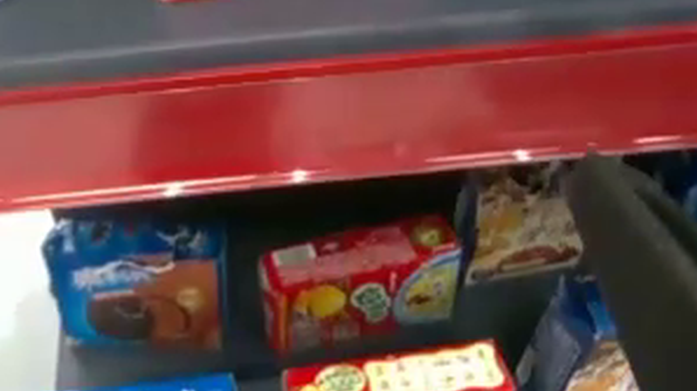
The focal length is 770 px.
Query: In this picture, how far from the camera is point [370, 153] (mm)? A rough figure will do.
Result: 263
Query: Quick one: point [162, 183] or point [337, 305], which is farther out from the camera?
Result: point [337, 305]
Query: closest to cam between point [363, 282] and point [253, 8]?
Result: point [253, 8]
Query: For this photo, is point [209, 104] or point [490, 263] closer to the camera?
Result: point [209, 104]
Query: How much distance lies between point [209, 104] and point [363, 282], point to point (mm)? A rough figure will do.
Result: 371
